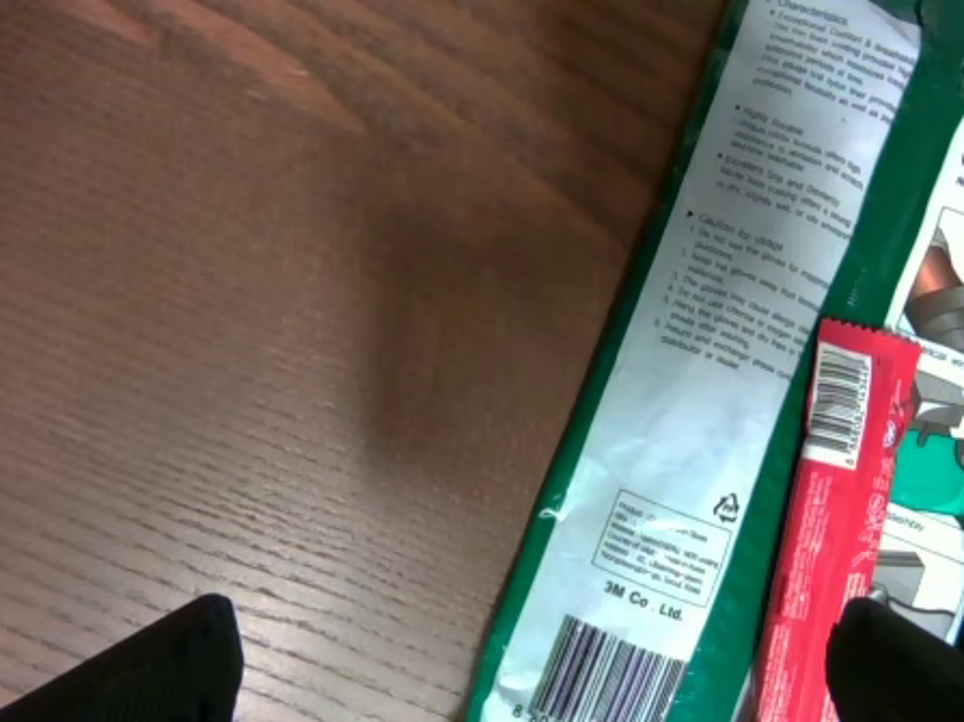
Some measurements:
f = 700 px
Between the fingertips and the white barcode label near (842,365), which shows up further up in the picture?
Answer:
the white barcode label near (842,365)
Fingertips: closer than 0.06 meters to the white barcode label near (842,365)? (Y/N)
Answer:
N
